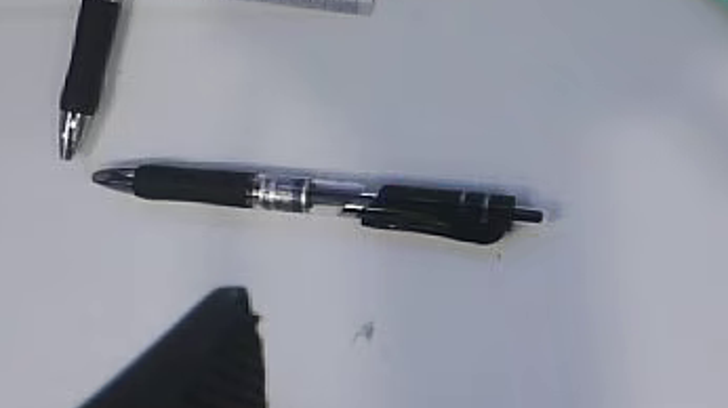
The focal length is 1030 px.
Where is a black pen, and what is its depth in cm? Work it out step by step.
Pixel: (466, 215)
Edges: (95, 173), (524, 222)
Span in pixels = sqrt((524 - 95)**2 + (222 - 173)**2) = 432 px
Physical span ~ 14.1 cm
Depth = focal length * physical span / span in pixels = 1030 * 14.1 / 432 = 33.6 cm
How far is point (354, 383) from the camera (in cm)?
33.0
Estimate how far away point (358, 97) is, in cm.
33.6
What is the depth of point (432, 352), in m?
0.328
